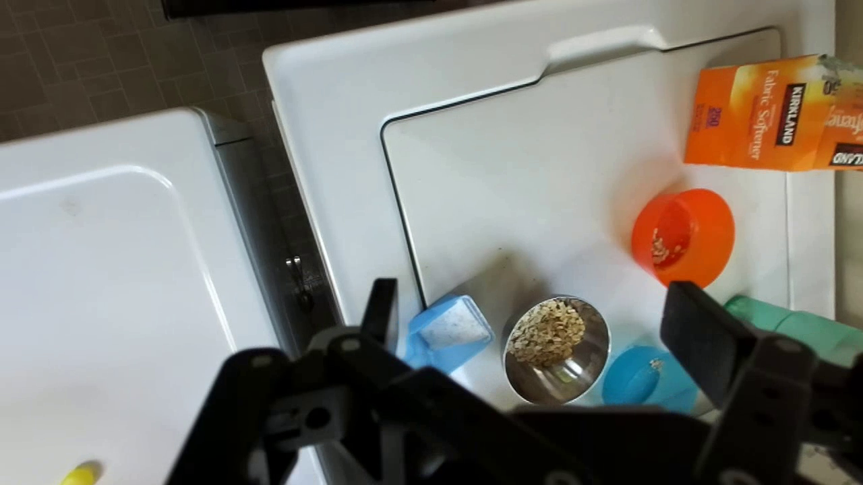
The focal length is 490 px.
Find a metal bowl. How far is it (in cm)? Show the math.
Location: (553, 384)
Edges: (507, 377), (606, 322)
Apparent span = √((606 − 507)² + (377 − 322)²) = 113 px
True span ≈ 11.8 cm
Depth = focal length × true span / apparent span = 490 × 11.8 / 113 = 51.2 cm
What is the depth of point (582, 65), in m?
0.526
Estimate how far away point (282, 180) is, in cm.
131.2
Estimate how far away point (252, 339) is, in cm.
47.4
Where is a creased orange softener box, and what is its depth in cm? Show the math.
Location: (777, 112)
Edges: (774, 61), (774, 169)
Apparent span = 169 − 61 = 108 px
True span ≈ 10.2 cm
Depth = focal length × true span / apparent span = 490 × 10.2 / 108 = 46.3 cm
